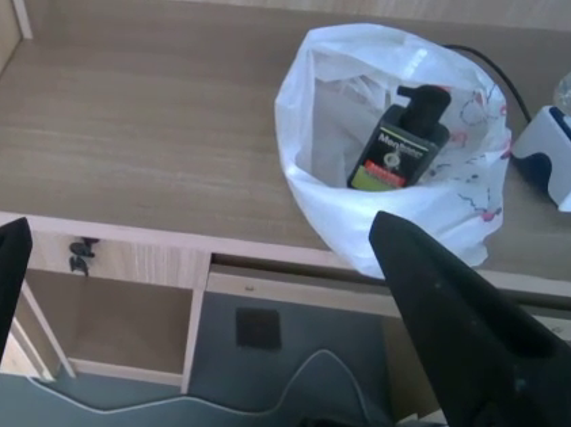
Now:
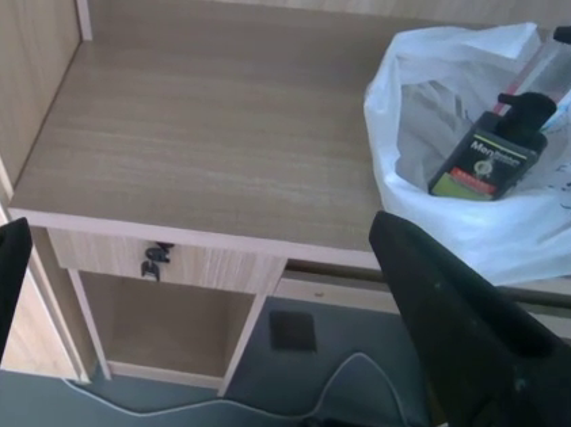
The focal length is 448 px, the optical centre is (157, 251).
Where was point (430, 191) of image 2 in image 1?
[348, 184]
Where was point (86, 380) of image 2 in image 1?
[49, 378]
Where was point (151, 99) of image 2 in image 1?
[84, 96]
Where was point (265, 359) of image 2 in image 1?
[229, 356]
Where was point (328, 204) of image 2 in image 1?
[248, 197]
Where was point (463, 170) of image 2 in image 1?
[375, 162]
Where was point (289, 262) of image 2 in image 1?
[213, 256]
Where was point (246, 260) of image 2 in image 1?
[171, 255]
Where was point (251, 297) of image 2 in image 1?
[190, 292]
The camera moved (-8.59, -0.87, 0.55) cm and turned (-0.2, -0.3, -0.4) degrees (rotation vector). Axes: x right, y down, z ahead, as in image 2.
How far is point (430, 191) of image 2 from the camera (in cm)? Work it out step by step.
Match in image 1: (348, 184)
Lens distortion: small
With the camera's turn undone = (348, 184) rotated by (0.2, 0.3, 0.4) degrees = (351, 184)
Parallax in x = 351 - 430 = -79 px
Pixels from centre = 351 - 157 = 194 px
Depth = (focal length · move right - pixels from centre · move ahead) / parallax = (448 · (-8.59) - 194 · 0.55) / (-79) = (-3848.32 - 106.7) / (-79) = -3955.02 / (-79) = 50.1 cm
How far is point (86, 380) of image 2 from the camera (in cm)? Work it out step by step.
Match in image 1: (49, 378)
Lens distortion: small
With the camera's turn undone = (49, 378) rotated by (0.2, 0.3, 0.4) degrees = (51, 375)
Parallax in x = 51 - 86 = -35 px
Pixels from centre = 51 - 157 = -106 px
Depth = (focal length · move right - pixels from centre · move ahead) / parallax = (448 · (-8.59) - (-106) · 0.55) / (-35) = (-3848.32 - (-58.3)) / (-35) = -3790.02 / (-35) = 108.3 cm
